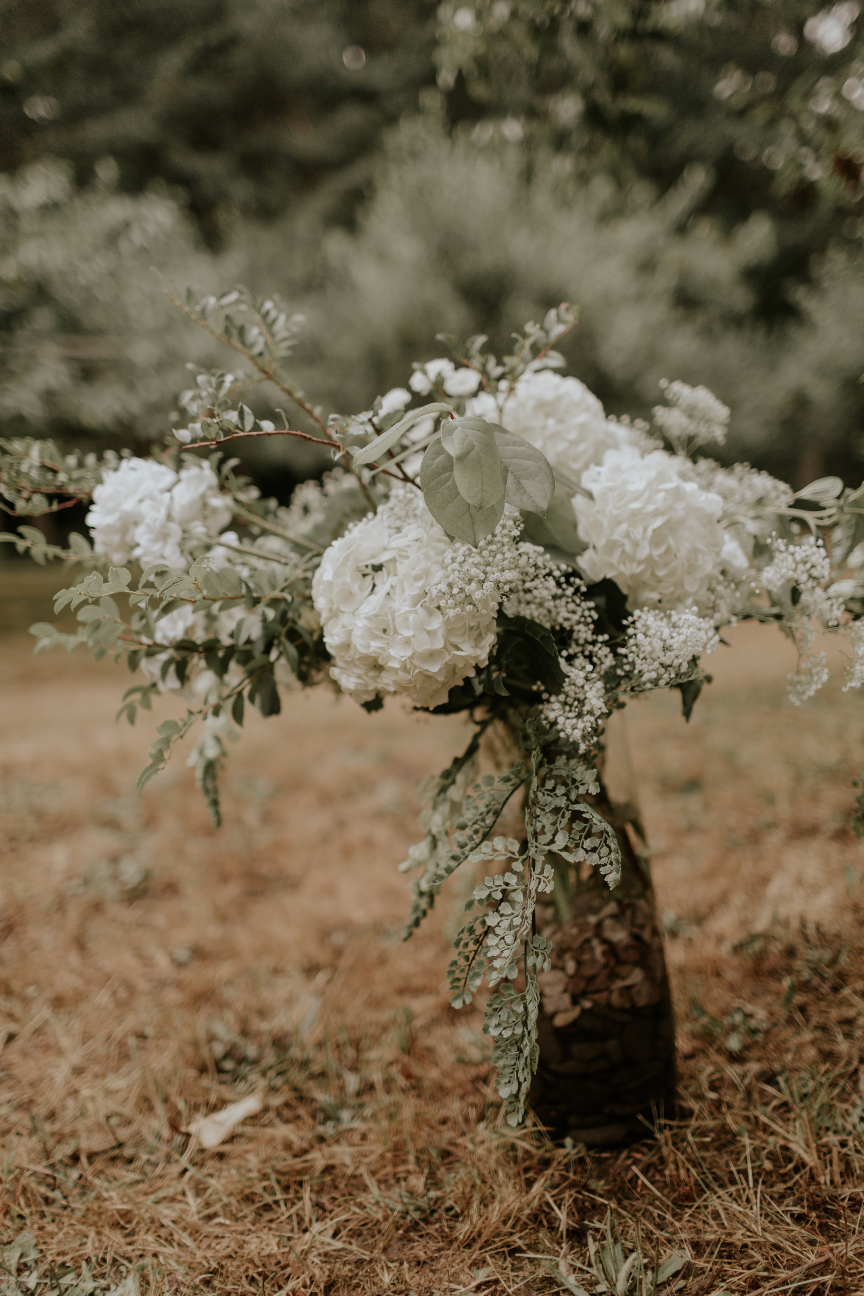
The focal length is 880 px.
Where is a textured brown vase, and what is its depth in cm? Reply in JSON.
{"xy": [606, 985], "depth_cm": 63.7}
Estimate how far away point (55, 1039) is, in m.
0.85
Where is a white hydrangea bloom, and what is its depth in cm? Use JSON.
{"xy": [413, 600], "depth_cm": 51.0}
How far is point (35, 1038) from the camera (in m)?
0.85
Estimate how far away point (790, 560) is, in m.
0.56
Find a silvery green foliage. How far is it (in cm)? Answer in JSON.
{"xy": [518, 897], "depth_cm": 50.9}
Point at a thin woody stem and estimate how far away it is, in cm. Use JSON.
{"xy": [281, 389], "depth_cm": 56.6}
